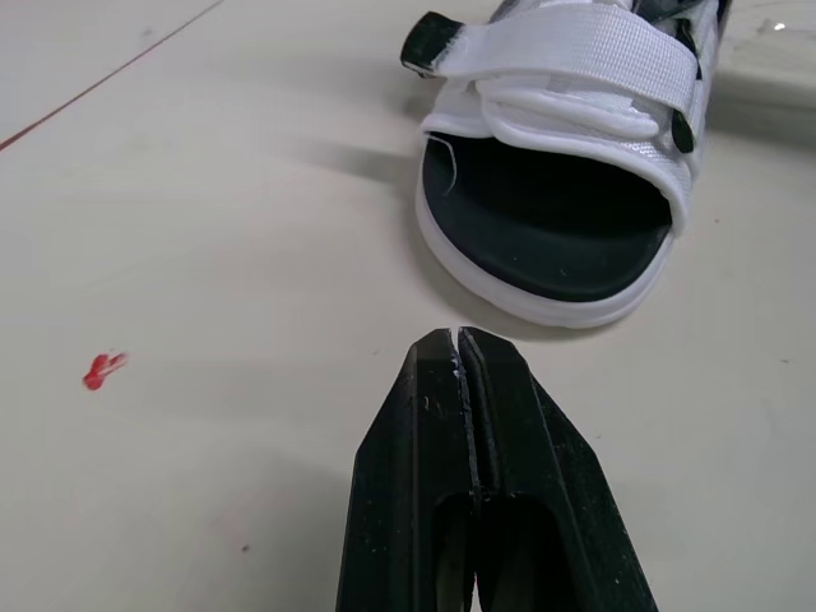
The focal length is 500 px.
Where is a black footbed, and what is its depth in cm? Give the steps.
Pixel: (568, 228)
Edge pixels: (426, 198), (658, 247)
Apparent span = √((658 - 426)² + (247 - 198)²) = 237 px
Real span ≈ 7.8 cm
Depth = focal length · real span / apparent span = 500 · 7.8 / 237 = 16.5 cm
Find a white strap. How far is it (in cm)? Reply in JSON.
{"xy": [602, 43], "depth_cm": 14.7}
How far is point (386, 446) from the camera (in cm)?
6.5
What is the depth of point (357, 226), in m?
0.187
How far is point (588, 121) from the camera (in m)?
0.151
